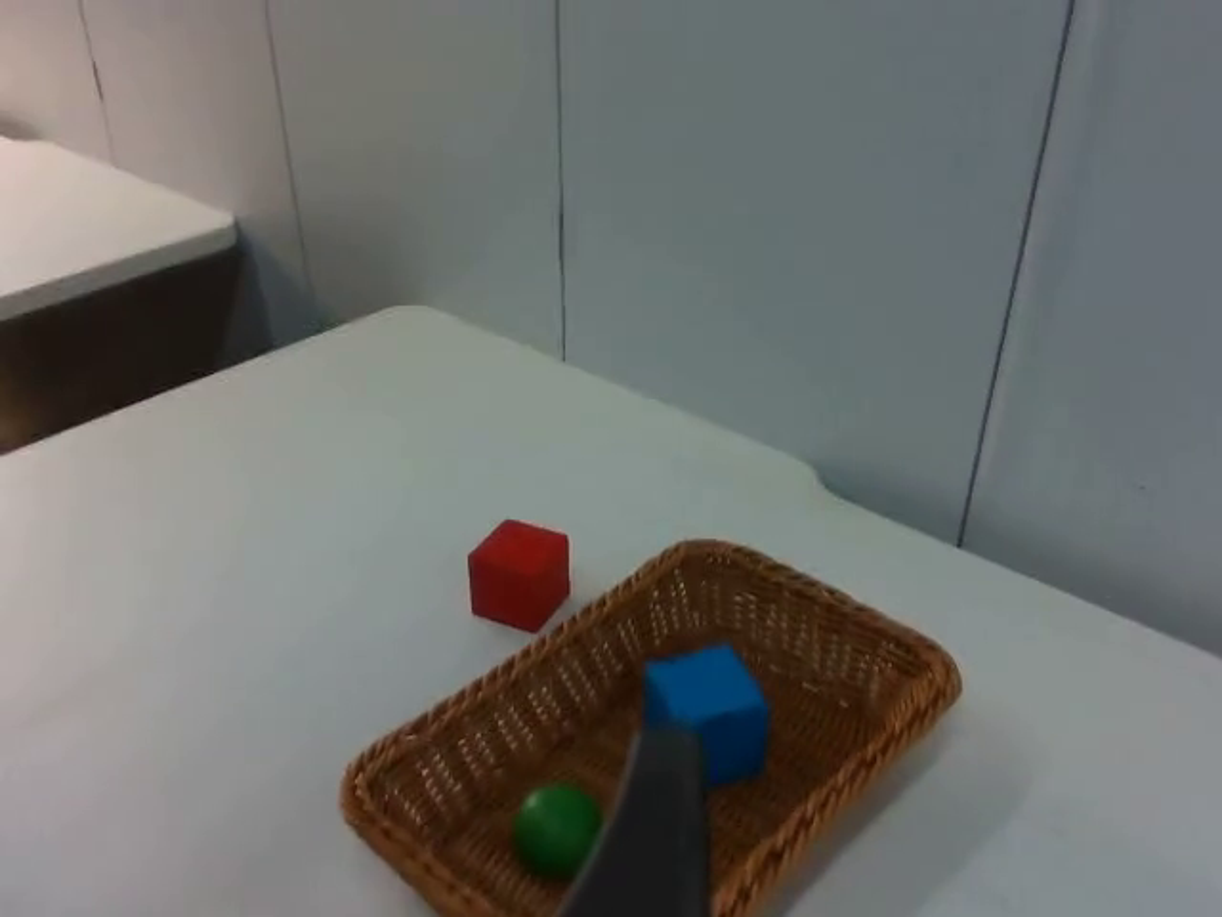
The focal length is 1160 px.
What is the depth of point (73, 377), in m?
1.37
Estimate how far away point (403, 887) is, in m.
0.58
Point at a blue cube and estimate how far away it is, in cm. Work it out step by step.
Location: (707, 709)
Edges: (690, 653), (724, 784)
Span in the image = √((724 − 690)² + (784 − 653)²) = 135 px
True span ≈ 7.1 cm
Distance from the camera = focal length × true span ÷ span in the image = 1160 × 7.1 ÷ 135 = 61.0 cm
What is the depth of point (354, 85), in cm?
109.4
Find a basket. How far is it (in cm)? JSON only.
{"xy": [442, 767], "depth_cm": 58.9}
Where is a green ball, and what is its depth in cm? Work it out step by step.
Location: (556, 828)
Edges: (530, 872), (579, 787)
Span in the image = √((579 − 530)² + (872 − 787)²) = 98 px
True span ≈ 4.5 cm
Distance from the camera = focal length × true span ÷ span in the image = 1160 × 4.5 ÷ 98 = 53.3 cm
